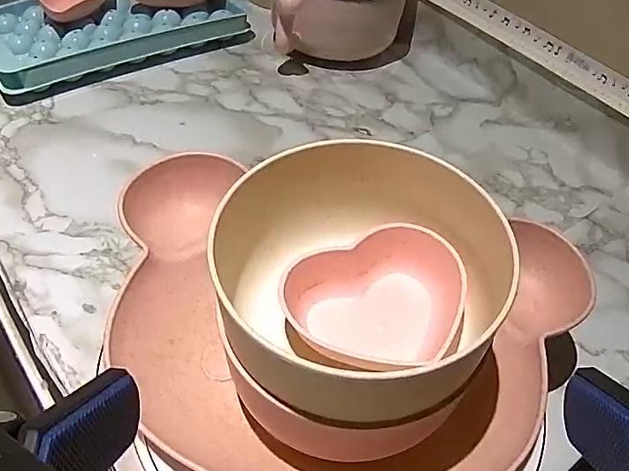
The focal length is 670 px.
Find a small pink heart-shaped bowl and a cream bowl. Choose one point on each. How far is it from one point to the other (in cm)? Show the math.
Small pink heart-shaped bowl: at (377, 303), depth ~ 28.2 cm
Cream bowl: at (323, 195), depth ~ 28.4 cm
Offset across the image ~ 5.1 cm
Depth offset = 28.4 - 28.2 = 0.2 cm
Straight-line distance = sqrt(offset across the image**2 + depth offset**2) = sqrt(5.1**2 + 0.2**2) = 5.1 cm
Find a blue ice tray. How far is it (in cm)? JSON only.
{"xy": [171, 32], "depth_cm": 53.6}
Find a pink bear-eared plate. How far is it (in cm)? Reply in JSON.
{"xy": [161, 330], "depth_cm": 29.7}
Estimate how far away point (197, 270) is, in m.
0.327
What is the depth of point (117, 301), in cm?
28.9
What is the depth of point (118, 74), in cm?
52.4
